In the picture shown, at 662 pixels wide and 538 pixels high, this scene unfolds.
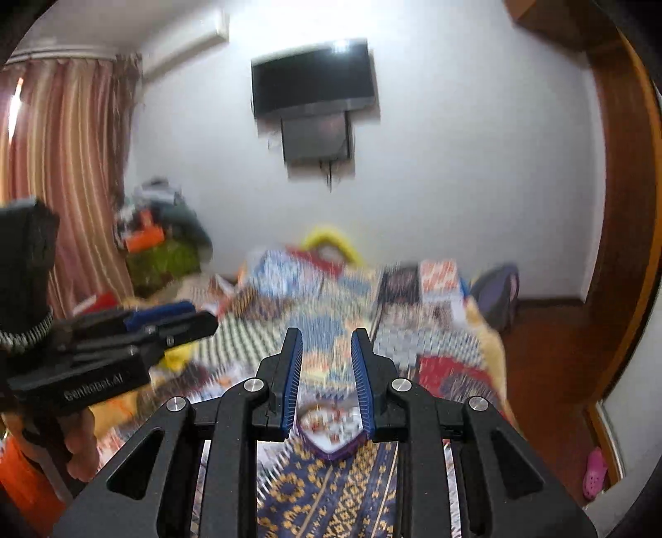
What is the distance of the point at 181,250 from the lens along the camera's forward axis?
1.65 metres

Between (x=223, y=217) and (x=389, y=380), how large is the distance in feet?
6.08

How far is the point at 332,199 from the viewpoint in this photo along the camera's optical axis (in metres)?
1.51

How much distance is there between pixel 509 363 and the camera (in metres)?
1.04

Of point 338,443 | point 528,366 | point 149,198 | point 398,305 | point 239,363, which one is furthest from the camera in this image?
point 149,198

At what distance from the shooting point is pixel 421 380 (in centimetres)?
36.4

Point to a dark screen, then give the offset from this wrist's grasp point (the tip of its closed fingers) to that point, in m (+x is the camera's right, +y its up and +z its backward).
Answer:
(312, 78), offset (-0.061, 1.165, -1.031)

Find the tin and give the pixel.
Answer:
(331,432)

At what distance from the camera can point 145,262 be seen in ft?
4.81

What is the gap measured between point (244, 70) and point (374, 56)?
2.802 feet

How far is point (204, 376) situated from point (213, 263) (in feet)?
5.34

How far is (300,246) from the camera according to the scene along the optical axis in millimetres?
1678

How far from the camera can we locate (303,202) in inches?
61.31

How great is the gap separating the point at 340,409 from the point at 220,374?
227 mm

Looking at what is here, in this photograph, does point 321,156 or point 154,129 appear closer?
point 321,156

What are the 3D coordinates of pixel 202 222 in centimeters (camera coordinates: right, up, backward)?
(-91.6, 38.8, -177.3)

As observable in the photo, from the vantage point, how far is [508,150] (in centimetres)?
109.8

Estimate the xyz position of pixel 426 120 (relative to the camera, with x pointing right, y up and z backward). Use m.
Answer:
(0.588, 0.871, -1.179)

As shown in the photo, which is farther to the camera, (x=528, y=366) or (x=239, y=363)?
(x=528, y=366)

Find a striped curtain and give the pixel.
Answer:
(62,165)
